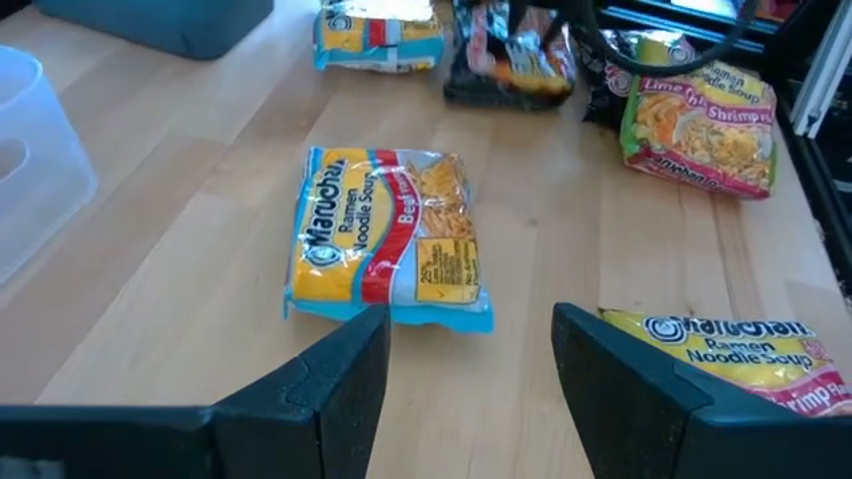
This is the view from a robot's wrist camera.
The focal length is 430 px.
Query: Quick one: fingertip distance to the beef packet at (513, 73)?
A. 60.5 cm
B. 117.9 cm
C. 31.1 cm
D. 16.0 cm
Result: C
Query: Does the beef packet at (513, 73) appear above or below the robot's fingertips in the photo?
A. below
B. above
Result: B
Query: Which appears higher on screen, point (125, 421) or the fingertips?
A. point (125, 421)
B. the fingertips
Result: B
